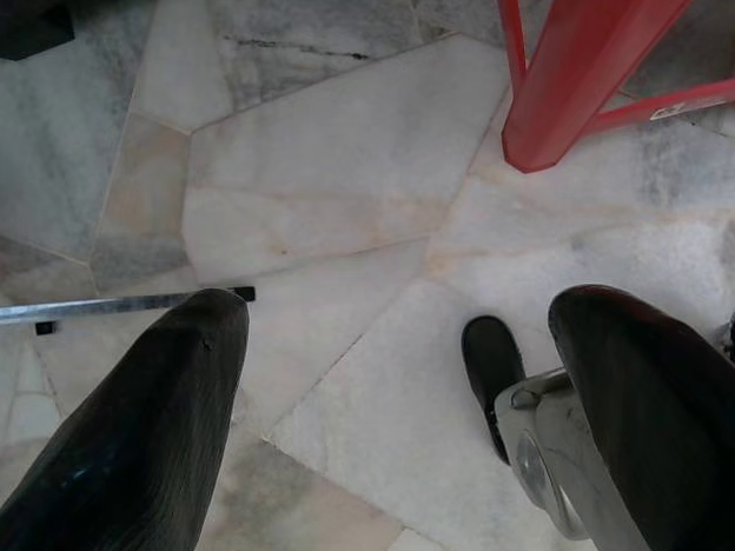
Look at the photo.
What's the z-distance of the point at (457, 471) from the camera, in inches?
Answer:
24.5 inches from the camera.
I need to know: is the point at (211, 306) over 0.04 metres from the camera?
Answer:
yes
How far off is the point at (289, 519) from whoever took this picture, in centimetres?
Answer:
Estimated at 66.4 centimetres.
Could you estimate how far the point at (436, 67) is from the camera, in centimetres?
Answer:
Approximately 63.6 centimetres.
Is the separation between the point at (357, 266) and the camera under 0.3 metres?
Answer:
no
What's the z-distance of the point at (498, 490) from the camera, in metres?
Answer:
I'd say 0.612 metres.
